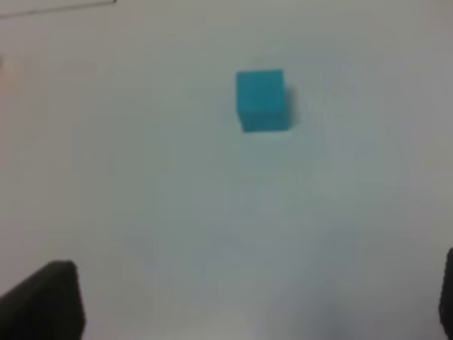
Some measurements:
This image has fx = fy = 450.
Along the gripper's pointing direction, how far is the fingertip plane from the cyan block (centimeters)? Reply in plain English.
23 cm along the approach axis.
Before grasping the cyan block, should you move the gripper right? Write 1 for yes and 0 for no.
1
